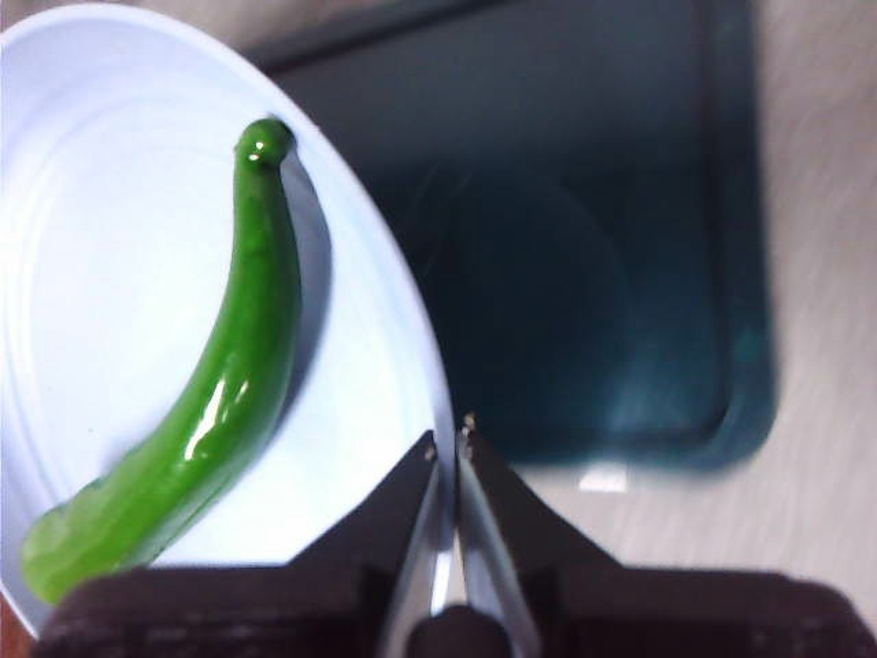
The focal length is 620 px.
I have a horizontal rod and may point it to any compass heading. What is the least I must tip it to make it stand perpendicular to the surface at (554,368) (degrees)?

about 88°

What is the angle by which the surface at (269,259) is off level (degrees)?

about 45°

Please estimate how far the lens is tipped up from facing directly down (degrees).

about 26°

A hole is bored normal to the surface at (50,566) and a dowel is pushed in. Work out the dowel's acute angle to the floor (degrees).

about 82°

